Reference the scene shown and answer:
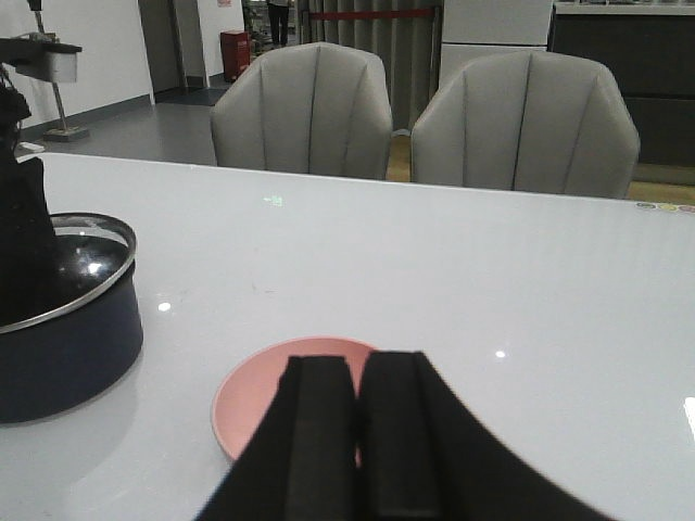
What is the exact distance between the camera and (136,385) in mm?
455

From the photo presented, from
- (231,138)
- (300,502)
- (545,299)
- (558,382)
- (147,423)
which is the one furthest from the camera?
(231,138)

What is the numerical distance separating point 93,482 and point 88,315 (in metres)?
0.117

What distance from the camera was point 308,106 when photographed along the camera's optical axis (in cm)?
136.8

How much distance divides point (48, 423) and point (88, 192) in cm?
55.8

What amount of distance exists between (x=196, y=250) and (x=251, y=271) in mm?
103

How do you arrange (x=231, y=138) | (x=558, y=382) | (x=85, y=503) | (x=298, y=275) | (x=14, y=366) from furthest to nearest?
(x=231, y=138), (x=298, y=275), (x=558, y=382), (x=14, y=366), (x=85, y=503)

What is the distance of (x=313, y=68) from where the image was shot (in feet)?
4.440

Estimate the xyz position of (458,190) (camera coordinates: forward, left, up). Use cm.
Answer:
(86.6, -17.4, 9.5)

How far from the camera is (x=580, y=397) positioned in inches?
17.17

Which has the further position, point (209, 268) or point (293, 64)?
point (293, 64)

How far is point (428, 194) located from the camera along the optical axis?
0.848 metres

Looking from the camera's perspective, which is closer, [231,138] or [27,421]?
[27,421]

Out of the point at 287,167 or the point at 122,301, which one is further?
the point at 287,167

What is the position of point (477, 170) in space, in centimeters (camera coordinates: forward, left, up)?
(124.4, -29.3, 18.3)

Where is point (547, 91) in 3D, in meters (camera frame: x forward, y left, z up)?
(1.175, -0.430, 0.345)

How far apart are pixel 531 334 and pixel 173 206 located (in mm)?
564

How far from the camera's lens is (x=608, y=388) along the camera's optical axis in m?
0.446

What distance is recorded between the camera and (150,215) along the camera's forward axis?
79.2cm

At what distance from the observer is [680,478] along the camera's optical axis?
36.4cm

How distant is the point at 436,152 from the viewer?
1.196 meters

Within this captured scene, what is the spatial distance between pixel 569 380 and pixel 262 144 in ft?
3.563

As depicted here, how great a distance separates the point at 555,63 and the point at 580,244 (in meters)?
0.658
